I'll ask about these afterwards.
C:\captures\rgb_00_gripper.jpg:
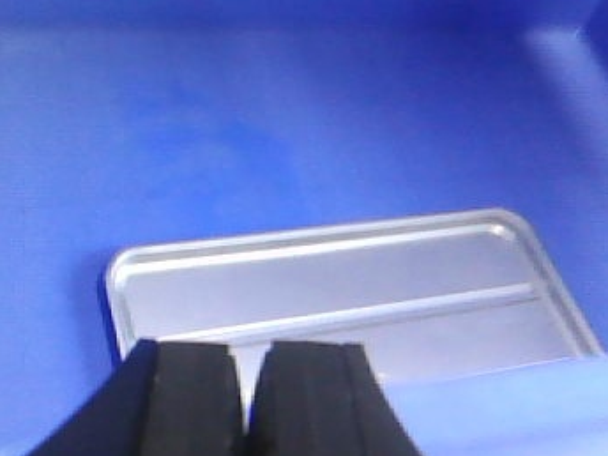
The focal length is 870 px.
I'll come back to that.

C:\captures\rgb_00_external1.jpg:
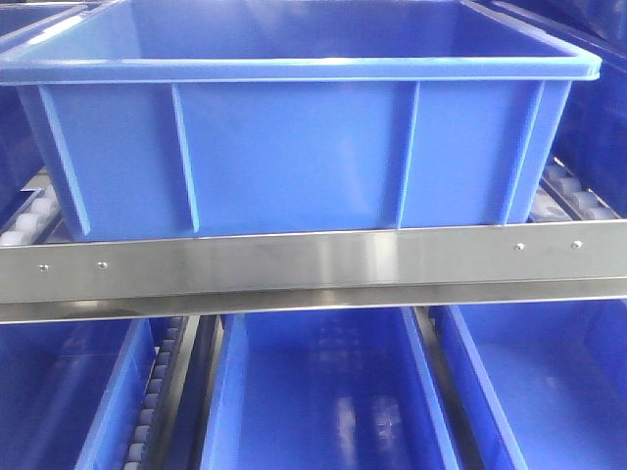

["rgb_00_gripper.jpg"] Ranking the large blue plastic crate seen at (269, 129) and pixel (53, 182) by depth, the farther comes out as the large blue plastic crate seen at (269, 129).
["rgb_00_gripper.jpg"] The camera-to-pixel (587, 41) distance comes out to 61 centimeters.
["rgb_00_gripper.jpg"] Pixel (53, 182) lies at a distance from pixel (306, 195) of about 13 centimeters.
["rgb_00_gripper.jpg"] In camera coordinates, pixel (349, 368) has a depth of 11 centimeters.
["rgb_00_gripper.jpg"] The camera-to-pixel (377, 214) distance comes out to 47 centimeters.
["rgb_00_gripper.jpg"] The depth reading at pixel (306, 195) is 47 centimeters.
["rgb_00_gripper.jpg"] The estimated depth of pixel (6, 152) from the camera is 42 centimeters.
